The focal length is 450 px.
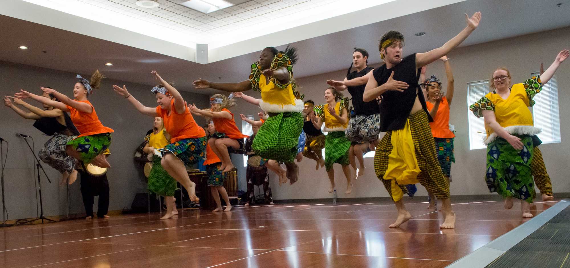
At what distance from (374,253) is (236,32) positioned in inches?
276

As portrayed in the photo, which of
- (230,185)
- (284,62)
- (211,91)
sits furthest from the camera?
(211,91)

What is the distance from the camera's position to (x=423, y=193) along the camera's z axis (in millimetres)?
8906

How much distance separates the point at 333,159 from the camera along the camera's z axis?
638 cm

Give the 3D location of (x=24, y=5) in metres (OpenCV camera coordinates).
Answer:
(-3.64, -1.79, 6.32)

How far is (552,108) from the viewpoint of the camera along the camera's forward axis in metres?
7.82

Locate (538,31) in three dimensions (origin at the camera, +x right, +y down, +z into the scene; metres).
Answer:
(4.38, -1.77, 7.83)

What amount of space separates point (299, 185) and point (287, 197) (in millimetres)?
434

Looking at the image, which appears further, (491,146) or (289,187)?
(289,187)

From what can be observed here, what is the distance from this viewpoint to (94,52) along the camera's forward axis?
7980mm

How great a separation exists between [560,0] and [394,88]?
187 inches

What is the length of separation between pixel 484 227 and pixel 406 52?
20.4 ft

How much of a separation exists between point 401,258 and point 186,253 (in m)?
1.20

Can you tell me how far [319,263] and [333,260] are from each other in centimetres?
8

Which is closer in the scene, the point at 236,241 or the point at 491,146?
the point at 236,241

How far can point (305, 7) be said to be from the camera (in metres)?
7.51

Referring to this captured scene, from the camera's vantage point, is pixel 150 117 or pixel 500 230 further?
pixel 150 117

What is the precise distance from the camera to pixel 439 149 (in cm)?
557

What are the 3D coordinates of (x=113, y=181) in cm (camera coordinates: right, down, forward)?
(-373, 103, 984)

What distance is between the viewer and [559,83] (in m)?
7.70

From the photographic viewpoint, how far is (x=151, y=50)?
8.01m

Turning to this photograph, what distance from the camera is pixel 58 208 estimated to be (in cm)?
889

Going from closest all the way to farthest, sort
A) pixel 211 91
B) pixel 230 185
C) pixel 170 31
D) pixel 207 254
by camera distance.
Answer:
pixel 207 254
pixel 170 31
pixel 230 185
pixel 211 91
